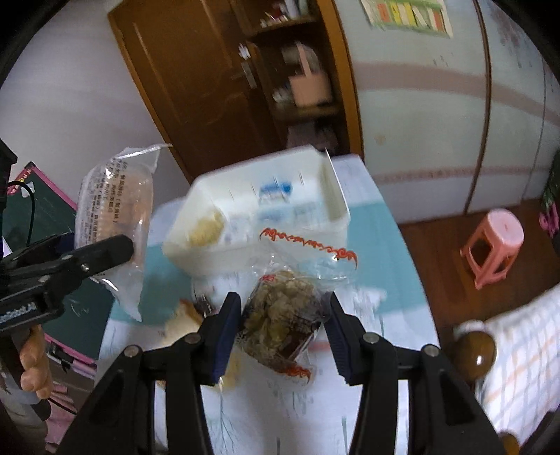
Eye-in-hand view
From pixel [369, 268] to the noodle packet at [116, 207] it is 318 mm.
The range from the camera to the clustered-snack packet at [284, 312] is 102 mm.
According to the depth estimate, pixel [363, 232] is 350 mm from the camera.
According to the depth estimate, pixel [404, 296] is 257 mm from the camera.
